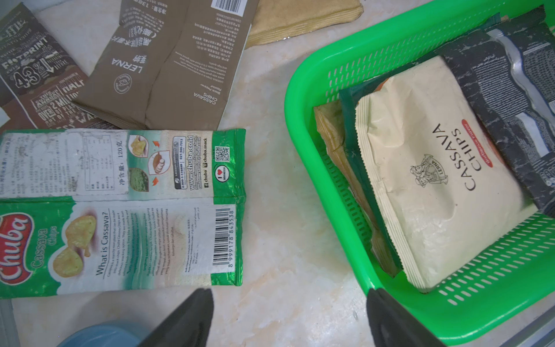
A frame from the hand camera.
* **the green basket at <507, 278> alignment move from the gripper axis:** right 19.4cm / down 5.7cm
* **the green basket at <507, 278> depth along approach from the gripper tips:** 5.1cm
